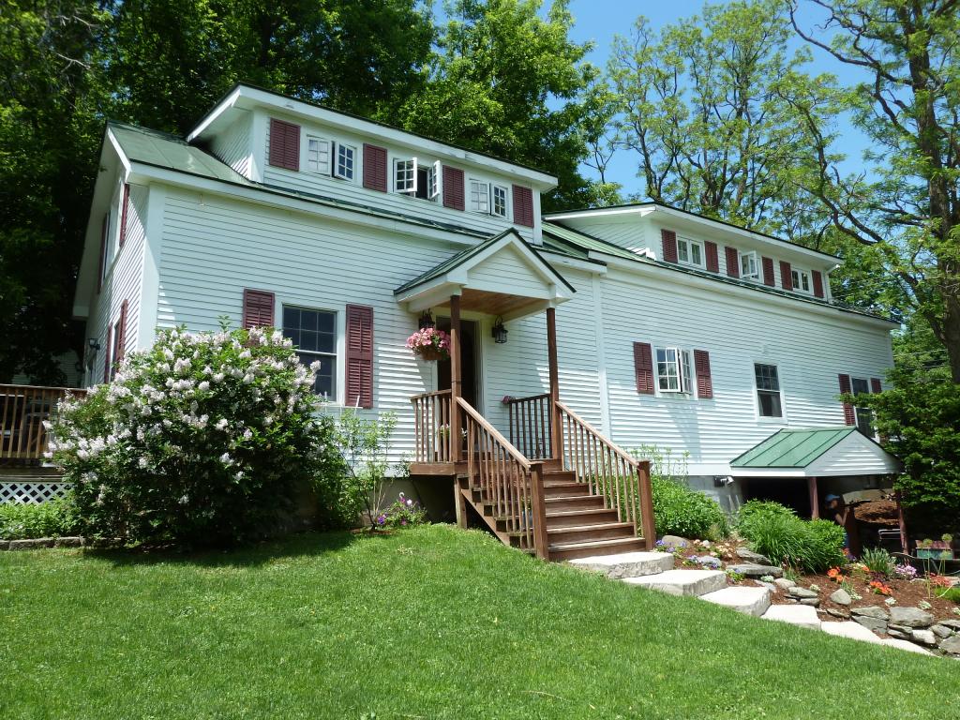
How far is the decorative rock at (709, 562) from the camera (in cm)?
795.0
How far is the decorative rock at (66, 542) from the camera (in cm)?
769.6
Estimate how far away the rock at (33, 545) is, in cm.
672.8
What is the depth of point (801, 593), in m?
7.645
